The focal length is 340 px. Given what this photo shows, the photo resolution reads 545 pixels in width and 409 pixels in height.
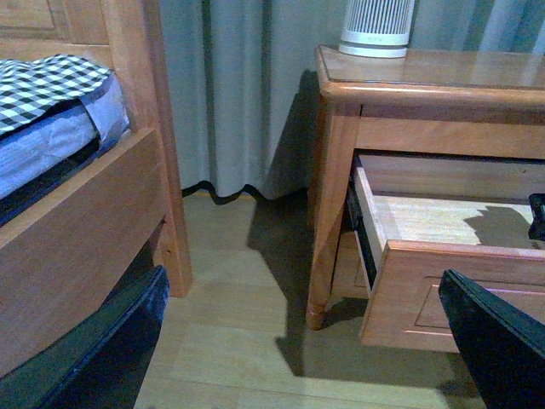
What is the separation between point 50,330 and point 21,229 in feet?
0.344

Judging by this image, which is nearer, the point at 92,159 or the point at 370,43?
the point at 92,159

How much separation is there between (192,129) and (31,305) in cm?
74.6

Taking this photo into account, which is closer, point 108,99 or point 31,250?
point 31,250

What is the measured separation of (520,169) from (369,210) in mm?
271

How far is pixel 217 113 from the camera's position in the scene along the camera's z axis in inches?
35.92

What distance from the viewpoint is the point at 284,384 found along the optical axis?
1.921 ft

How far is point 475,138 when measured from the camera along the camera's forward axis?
443 mm

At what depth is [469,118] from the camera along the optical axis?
1.403 ft

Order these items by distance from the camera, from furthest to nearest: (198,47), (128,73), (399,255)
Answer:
(198,47)
(128,73)
(399,255)

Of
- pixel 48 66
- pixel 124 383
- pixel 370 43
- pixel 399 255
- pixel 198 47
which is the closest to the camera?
pixel 124 383

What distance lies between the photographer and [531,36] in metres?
0.732

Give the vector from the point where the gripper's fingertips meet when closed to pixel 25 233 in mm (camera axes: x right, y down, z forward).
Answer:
(-220, 0, 187)

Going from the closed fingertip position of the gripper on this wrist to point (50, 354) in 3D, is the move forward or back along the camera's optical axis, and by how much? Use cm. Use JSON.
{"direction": "back", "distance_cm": 3.7}

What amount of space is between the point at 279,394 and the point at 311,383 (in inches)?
2.32

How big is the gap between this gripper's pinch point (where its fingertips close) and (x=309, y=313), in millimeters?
583

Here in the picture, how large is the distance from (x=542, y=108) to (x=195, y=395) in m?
0.648

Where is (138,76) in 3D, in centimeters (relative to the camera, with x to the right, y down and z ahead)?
(-19.5, -19.3, 49.1)

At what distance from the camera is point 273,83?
0.854 meters

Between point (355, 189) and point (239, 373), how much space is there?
390mm

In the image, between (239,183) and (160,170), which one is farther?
(239,183)

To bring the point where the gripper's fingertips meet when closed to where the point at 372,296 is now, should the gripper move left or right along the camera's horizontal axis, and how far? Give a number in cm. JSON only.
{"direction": "right", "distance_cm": 7.5}

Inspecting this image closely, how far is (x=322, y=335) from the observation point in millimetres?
673

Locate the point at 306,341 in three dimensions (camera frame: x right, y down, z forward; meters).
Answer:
(0.066, 0.257, 0.660)

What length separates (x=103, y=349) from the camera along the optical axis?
0.224 feet

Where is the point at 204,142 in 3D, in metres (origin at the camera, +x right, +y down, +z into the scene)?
(-0.202, -0.199, 1.017)

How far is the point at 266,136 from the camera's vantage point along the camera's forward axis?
946 mm
